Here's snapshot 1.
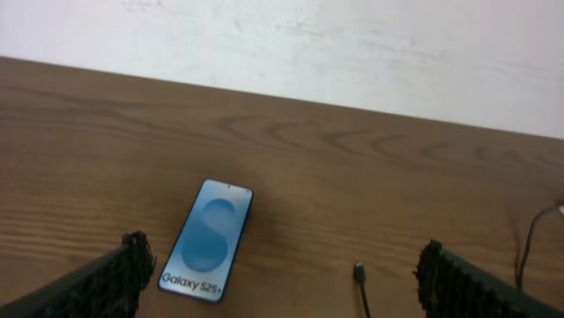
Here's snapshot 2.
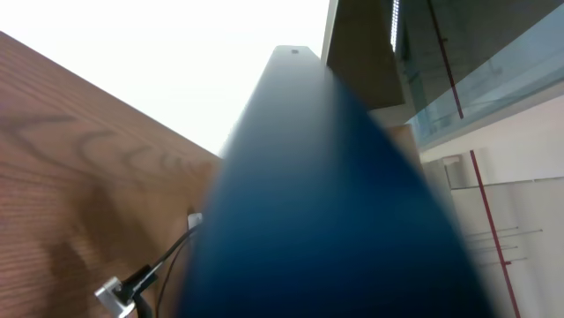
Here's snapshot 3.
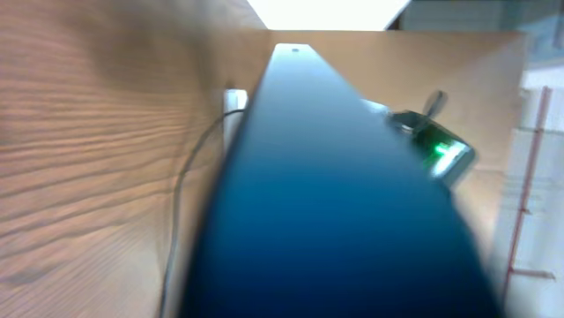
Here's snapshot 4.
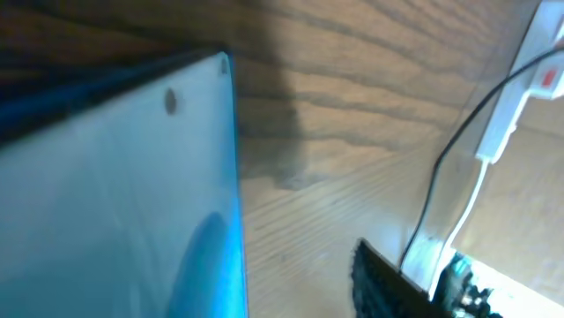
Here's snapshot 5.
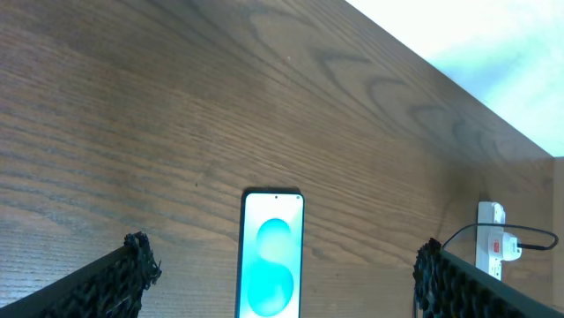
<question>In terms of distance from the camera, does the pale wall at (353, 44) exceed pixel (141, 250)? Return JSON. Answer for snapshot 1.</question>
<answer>{"result": true}</answer>
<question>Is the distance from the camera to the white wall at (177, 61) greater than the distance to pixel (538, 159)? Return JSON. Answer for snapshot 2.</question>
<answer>{"result": false}</answer>
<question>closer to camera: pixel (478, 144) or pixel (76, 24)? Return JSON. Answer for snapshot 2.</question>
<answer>{"result": "pixel (76, 24)"}</answer>
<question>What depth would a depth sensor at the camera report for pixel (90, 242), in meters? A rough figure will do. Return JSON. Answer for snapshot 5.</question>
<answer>{"result_m": 0.23}</answer>
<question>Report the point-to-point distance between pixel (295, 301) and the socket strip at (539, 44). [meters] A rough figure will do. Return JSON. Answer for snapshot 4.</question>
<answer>{"result_m": 0.41}</answer>
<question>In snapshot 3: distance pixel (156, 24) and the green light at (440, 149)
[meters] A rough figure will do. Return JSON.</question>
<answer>{"result_m": 0.32}</answer>
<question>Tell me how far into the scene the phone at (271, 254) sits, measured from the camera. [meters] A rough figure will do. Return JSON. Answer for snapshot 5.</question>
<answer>{"result_m": 0.30}</answer>
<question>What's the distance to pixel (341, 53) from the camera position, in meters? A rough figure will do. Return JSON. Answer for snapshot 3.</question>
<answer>{"result_m": 0.90}</answer>
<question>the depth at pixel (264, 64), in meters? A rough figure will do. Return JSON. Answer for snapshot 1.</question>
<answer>{"result_m": 0.52}</answer>
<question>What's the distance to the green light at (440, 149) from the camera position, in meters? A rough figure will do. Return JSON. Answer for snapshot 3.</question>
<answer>{"result_m": 0.27}</answer>
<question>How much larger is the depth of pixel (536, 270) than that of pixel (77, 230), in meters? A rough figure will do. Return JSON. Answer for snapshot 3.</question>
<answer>{"result_m": 2.56}</answer>
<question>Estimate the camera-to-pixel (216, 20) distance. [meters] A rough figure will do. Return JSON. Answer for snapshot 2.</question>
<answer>{"result_m": 0.34}</answer>
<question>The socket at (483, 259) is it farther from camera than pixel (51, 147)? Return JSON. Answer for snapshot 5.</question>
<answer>{"result": true}</answer>
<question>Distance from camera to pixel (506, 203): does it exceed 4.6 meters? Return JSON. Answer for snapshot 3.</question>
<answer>{"result": false}</answer>
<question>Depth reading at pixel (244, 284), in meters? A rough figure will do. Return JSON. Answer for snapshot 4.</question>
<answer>{"result_m": 0.12}</answer>
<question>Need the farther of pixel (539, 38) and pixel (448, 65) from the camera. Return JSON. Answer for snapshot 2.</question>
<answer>{"result": "pixel (448, 65)"}</answer>
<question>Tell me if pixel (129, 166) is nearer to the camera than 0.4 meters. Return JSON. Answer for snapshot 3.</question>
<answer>{"result": true}</answer>
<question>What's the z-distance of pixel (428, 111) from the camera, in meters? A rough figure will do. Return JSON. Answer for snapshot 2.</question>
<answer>{"result_m": 3.45}</answer>
